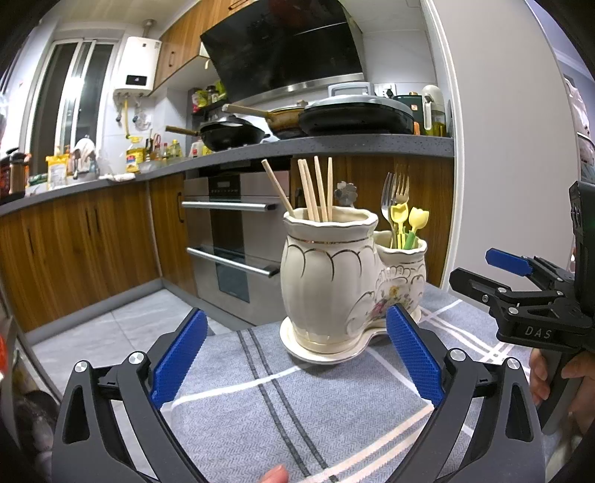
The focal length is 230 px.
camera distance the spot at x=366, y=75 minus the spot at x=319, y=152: 13 inches.
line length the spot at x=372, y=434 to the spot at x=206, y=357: 7 inches.
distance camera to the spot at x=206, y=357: 9 inches.
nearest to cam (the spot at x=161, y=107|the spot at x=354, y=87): The spot at x=354, y=87.
